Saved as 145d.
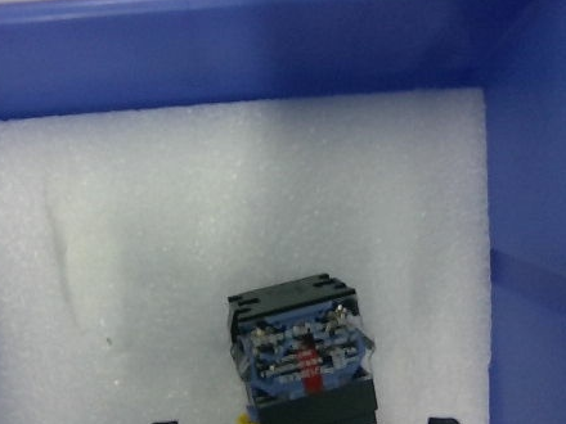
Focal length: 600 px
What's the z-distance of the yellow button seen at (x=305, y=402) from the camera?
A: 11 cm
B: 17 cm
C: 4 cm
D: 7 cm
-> B
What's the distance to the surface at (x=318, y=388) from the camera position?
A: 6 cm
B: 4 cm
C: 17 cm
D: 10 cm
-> C
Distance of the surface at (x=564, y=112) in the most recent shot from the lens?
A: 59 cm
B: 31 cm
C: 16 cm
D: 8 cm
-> C
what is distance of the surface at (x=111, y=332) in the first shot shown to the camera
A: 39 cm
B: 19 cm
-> B
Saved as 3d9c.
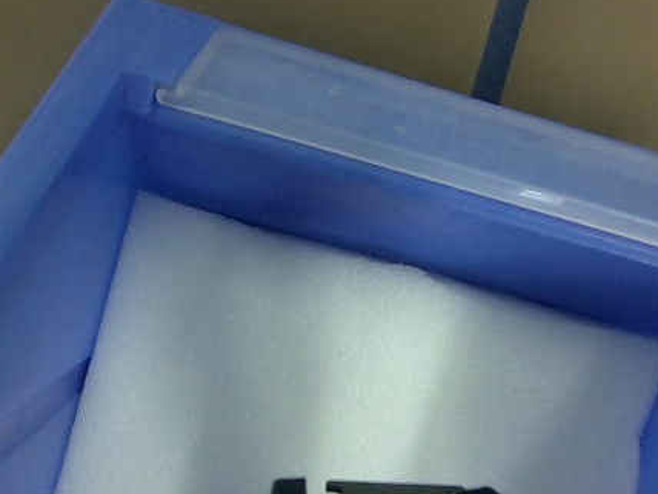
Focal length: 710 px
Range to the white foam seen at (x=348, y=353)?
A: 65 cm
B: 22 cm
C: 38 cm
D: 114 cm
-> B
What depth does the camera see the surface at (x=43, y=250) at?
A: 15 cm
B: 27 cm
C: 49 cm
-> A
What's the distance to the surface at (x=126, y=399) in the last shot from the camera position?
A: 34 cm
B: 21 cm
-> B
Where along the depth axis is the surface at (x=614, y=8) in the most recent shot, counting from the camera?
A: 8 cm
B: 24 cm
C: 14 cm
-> B
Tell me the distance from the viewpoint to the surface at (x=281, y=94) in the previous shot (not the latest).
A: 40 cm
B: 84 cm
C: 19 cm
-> C
